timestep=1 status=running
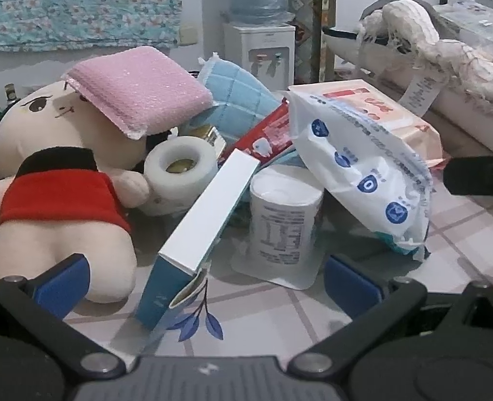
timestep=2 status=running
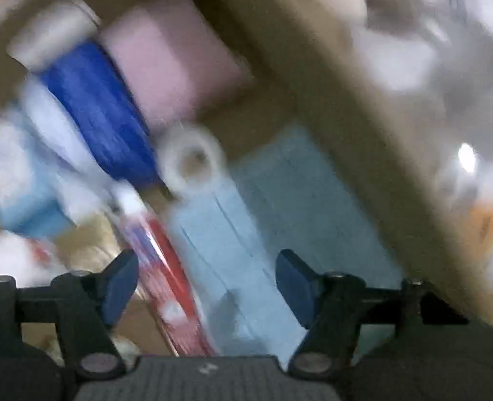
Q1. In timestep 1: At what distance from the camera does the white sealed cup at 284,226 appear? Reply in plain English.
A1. The estimated depth of the white sealed cup at 284,226 from the camera is 0.213 m.

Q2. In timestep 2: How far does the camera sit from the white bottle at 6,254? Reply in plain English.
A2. The camera is separated from the white bottle at 6,254 by 0.232 m.

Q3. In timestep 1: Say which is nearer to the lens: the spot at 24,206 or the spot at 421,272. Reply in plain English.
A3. Of the spot at 24,206 and the spot at 421,272, the one in front from the camera's view is the spot at 24,206.

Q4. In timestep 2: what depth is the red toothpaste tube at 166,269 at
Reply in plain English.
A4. From where the picture was taken, the red toothpaste tube at 166,269 is about 0.249 m away.

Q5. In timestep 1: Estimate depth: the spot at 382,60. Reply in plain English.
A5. The camera is separated from the spot at 382,60 by 0.442 m.

